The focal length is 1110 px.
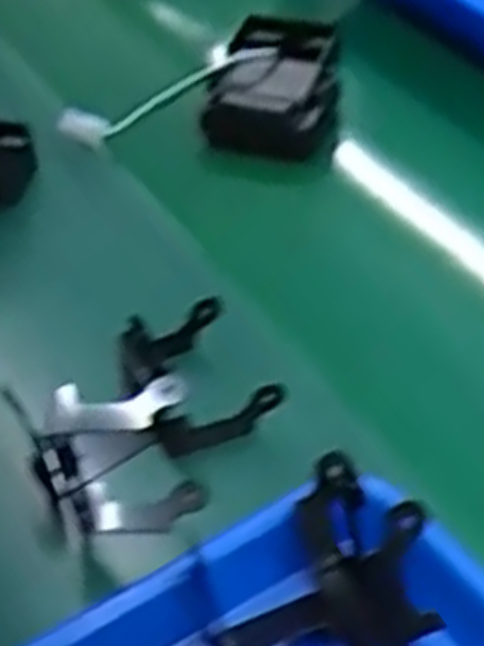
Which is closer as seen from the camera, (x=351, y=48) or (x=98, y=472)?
(x=98, y=472)

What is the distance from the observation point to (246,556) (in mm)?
418

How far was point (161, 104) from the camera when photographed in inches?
26.48

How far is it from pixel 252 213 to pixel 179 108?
0.07m

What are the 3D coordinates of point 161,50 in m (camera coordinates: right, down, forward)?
(-0.081, -0.272, 1.183)

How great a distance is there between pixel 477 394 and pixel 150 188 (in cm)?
27.0

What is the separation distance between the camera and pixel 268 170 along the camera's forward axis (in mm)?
679

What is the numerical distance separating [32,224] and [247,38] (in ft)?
0.57

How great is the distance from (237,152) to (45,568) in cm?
26.8

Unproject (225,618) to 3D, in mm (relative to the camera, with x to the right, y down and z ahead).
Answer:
(-7, 113, 417)

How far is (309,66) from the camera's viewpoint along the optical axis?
0.70 metres

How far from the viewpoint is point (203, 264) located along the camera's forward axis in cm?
70.4

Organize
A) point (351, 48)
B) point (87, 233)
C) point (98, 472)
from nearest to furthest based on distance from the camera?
point (98, 472)
point (87, 233)
point (351, 48)

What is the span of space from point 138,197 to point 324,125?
11.7cm

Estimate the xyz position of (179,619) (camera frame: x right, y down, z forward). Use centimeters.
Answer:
(-2.4, 11.1, 41.0)

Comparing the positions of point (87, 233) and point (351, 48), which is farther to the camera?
point (351, 48)

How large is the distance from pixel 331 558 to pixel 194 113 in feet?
1.06

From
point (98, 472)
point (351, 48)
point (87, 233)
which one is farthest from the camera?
point (351, 48)

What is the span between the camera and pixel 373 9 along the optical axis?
2.587 ft

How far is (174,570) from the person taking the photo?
0.41m

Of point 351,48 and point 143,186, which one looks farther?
point 351,48

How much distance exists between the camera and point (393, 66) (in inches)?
33.62

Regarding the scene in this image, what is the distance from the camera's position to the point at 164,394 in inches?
16.90
